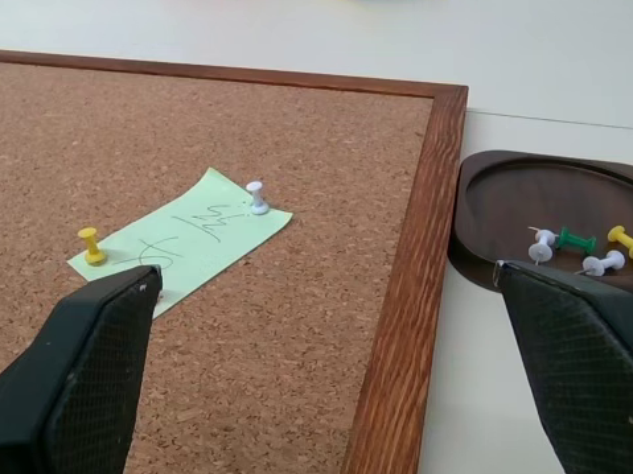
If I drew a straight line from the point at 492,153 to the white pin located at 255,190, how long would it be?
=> 0.115 m
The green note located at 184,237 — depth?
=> 0.200 m
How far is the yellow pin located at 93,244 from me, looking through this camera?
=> 0.185 m
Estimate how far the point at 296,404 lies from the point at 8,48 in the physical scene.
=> 0.418 m
